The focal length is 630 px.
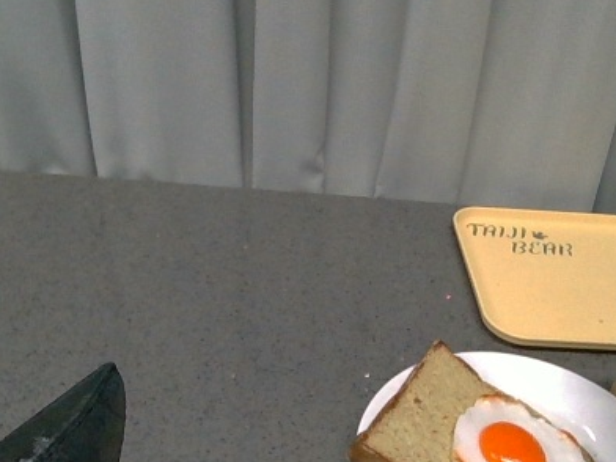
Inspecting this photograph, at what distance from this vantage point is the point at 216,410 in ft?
1.441

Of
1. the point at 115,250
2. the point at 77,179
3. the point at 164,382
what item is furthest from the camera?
the point at 77,179

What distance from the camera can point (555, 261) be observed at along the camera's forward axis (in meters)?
0.637

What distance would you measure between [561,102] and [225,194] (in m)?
0.385

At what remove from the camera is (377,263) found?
62.4 cm

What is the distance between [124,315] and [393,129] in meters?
0.348

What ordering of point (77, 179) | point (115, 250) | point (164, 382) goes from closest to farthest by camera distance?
1. point (164, 382)
2. point (115, 250)
3. point (77, 179)

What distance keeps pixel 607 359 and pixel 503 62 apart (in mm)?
318

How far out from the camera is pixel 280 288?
1.892ft

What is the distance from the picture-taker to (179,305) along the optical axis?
1.797 ft

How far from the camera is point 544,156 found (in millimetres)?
700

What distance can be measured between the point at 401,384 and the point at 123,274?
299 mm

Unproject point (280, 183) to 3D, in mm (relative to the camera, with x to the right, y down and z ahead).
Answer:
(-32, -55, 745)

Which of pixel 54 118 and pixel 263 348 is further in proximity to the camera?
pixel 54 118

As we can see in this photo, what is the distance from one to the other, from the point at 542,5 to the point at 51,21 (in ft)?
1.642

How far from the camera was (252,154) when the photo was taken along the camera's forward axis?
0.726 metres

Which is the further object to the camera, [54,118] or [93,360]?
[54,118]

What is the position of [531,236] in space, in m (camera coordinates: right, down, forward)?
(0.245, 0.006, 0.682)

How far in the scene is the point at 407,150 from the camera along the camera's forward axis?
0.706 metres

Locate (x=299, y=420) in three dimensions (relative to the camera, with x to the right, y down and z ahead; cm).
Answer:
(-0.6, 13.3, 43.4)

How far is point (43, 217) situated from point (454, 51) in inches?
18.24

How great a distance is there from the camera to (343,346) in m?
0.507
